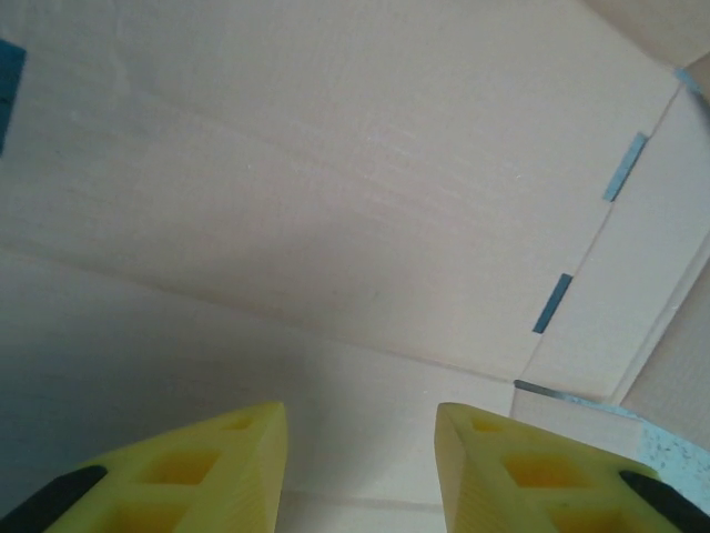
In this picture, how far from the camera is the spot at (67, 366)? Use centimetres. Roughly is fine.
9 cm.

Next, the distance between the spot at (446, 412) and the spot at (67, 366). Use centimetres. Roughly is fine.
8 cm.

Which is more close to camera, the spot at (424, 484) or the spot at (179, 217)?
The spot at (179, 217).

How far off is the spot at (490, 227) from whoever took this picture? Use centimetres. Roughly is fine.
11 cm.

